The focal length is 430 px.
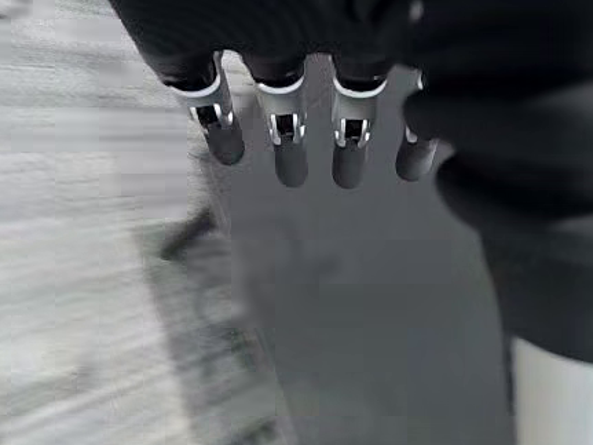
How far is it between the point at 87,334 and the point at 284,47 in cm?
61.0

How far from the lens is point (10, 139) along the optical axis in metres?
0.62

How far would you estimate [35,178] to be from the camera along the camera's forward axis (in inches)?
24.48

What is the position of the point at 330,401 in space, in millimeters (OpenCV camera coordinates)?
(37, 191, 447)

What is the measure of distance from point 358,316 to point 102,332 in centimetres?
38.7

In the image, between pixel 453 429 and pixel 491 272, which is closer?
pixel 491 272

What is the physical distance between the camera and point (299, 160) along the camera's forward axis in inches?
7.31

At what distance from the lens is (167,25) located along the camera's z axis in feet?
0.26

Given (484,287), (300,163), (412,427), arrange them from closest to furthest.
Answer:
1. (300,163)
2. (484,287)
3. (412,427)

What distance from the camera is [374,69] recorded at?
4.92 inches

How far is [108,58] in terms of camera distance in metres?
0.73

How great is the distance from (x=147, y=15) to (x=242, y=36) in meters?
0.02

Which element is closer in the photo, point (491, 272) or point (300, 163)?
point (491, 272)

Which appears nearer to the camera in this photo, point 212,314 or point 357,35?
point 357,35

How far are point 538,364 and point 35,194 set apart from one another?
0.68 meters

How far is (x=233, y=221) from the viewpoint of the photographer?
0.56 m

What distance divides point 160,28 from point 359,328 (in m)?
0.35

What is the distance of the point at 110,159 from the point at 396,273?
513 millimetres

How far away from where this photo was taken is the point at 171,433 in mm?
613

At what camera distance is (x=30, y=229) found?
0.60m

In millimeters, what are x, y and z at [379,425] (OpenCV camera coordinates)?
(79, 194, 398)

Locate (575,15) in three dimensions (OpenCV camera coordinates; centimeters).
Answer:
(2.8, -2.0, 4.2)

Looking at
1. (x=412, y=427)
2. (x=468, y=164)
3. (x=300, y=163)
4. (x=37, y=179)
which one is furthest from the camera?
(x=37, y=179)
